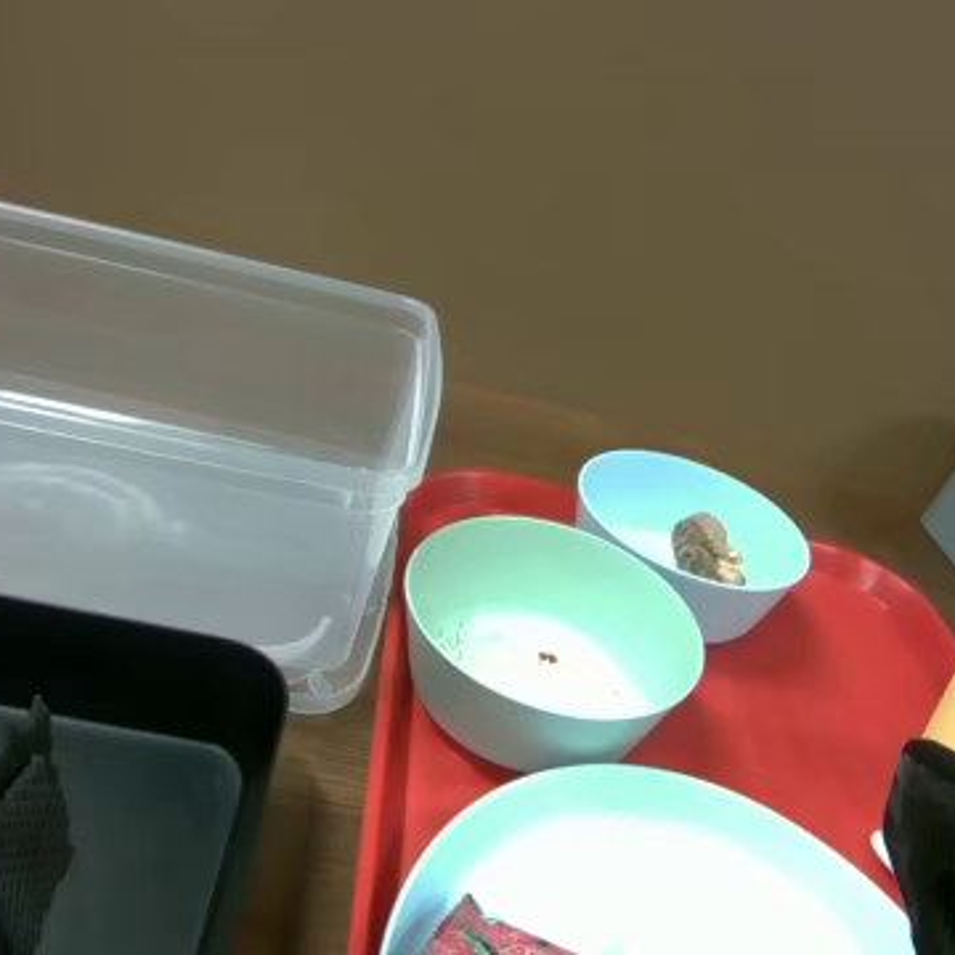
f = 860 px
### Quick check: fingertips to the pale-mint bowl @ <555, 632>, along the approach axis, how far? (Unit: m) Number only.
0.235

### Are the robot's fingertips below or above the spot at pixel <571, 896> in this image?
above

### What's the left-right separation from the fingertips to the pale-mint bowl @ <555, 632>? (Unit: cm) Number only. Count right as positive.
3.4

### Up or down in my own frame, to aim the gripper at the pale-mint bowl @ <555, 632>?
down

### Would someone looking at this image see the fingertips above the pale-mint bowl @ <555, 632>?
no

